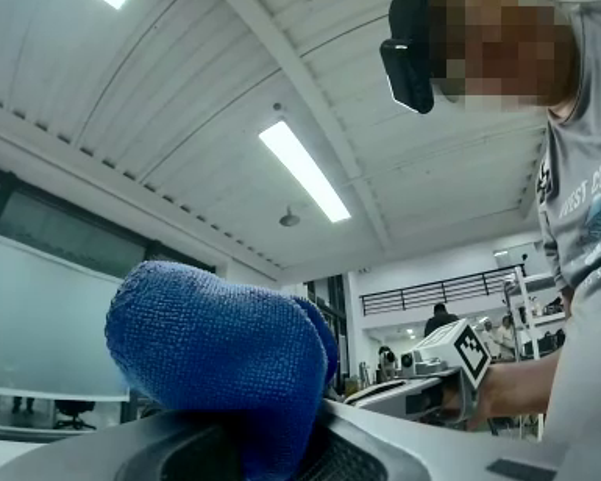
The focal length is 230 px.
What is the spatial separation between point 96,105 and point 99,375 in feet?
7.81

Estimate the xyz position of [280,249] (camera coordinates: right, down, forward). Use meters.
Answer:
(-0.309, 0.128, 3.625)

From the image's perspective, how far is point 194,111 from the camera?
5.342 ft

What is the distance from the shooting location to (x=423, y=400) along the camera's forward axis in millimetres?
193

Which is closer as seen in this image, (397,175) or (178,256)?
(397,175)

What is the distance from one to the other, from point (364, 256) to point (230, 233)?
200.5cm

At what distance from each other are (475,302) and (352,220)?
5296 mm

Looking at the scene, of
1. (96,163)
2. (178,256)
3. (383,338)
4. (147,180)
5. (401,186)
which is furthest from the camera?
(383,338)

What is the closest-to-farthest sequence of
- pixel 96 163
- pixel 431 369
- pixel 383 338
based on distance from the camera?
pixel 431 369 < pixel 96 163 < pixel 383 338

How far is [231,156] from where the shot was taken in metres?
2.06

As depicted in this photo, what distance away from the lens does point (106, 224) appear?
210.2 cm

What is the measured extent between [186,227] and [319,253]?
2.07 m

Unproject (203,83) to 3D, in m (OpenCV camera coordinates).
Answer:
(-0.629, -1.117, 1.453)

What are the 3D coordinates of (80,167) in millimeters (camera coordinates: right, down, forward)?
(-1953, -761, 1622)

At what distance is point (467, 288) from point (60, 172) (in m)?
8.33

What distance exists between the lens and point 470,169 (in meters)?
2.23

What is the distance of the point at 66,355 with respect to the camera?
1.32 m

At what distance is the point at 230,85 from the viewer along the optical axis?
59.09 inches

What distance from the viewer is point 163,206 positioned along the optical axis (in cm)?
236.8

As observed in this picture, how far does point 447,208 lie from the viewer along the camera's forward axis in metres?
2.82

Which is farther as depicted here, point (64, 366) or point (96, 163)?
point (96, 163)

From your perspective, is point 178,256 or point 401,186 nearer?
point 401,186

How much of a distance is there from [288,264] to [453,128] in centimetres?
306.5
